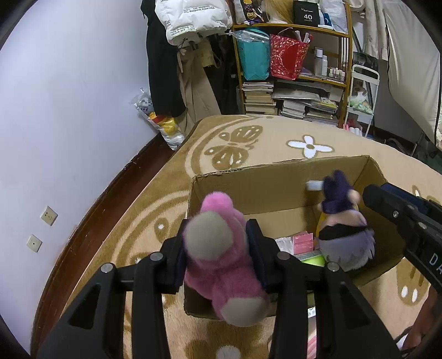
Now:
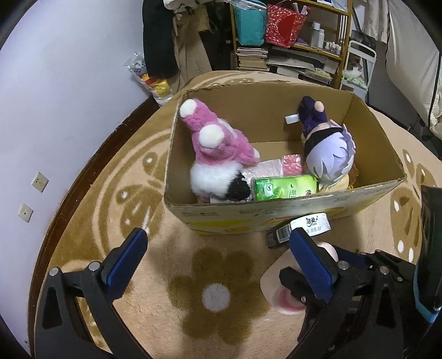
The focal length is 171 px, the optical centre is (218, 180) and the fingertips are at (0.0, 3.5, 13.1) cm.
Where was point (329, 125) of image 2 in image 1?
[351, 219]
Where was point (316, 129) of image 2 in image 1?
[337, 220]
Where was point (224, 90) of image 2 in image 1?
[235, 175]
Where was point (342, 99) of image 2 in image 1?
[356, 163]
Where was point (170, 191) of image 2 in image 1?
[188, 306]
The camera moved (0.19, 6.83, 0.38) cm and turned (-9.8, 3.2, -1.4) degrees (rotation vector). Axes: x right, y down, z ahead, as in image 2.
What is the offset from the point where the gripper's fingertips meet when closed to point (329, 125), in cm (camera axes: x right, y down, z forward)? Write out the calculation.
Same point in image 1: (351, 219)
Lens distortion: too large to triangulate
Depth ~ 14.6 cm
Right of the camera ~ 11.7 cm
Down from the camera ~ -5.8 cm
Offset = (right, down, depth) - fingertips = (11.7, -5.8, 14.6) - (0.0, 3.5, 13.1) = (11.7, -9.3, 1.5) cm
Would the fingertips close on that exact spot? no
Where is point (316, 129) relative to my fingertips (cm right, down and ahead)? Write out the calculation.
Same point in image 1: (337, 220)
Lens distortion: too large to triangulate
Depth ~ 15.9 cm
Right of the camera ~ 10.7 cm
Down from the camera ~ -5.5 cm
Offset = (right, down, depth) - fingertips = (10.7, -5.5, 15.9) - (0.0, 3.5, 13.1) = (10.7, -9.0, 2.8) cm
Would the fingertips close on that exact spot? no
